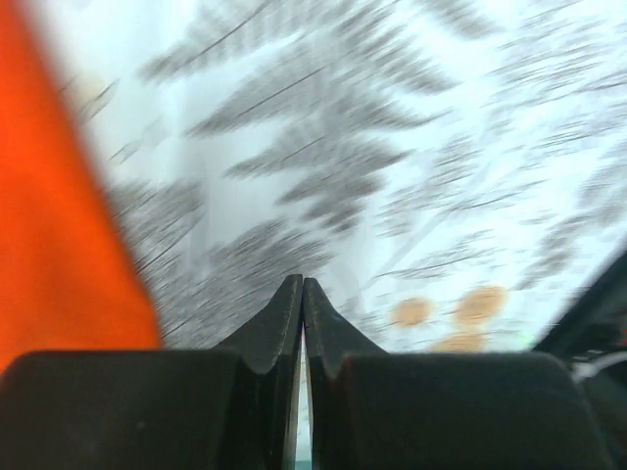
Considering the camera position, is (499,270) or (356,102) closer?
(356,102)

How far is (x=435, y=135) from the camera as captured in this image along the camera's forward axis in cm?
13.3

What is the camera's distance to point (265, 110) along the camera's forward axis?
11.6 cm

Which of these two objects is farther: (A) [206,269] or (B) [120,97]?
(A) [206,269]

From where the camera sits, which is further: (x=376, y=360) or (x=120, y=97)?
(x=120, y=97)

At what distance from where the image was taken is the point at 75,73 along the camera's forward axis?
0.329ft

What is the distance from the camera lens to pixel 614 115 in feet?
0.47

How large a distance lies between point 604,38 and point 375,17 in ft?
0.27

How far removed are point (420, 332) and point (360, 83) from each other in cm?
13.7

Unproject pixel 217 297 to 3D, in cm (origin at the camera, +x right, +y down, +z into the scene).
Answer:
(-3.6, 2.4, 15.8)

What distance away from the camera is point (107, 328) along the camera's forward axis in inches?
6.00

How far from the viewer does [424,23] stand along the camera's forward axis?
111 millimetres

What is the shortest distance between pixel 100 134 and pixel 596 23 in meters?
0.16

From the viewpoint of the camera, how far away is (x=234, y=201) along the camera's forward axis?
13.3cm

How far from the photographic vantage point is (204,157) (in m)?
0.12

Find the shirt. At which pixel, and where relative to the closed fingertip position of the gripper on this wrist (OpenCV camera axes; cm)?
(49, 215), offset (-8.0, -2.5, -2.8)

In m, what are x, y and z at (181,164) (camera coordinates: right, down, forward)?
(-0.039, -0.023, 0.121)

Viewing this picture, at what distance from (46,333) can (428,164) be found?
15.9cm
